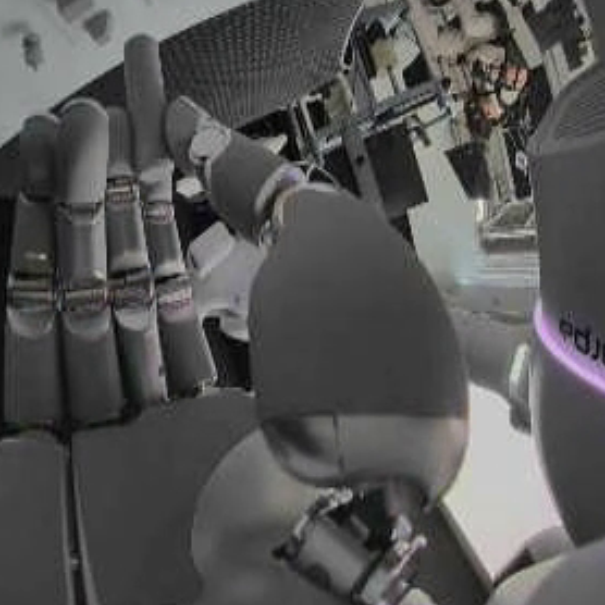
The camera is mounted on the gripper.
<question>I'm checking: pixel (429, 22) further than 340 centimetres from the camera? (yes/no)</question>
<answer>No.</answer>
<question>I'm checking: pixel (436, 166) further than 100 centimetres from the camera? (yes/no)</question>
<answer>Yes.</answer>
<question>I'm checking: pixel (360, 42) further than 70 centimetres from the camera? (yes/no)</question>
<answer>Yes.</answer>
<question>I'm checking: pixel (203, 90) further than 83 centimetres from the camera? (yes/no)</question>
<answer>No.</answer>
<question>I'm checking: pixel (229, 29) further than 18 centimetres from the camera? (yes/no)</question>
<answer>Yes.</answer>
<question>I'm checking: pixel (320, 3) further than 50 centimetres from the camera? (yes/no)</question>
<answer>No.</answer>
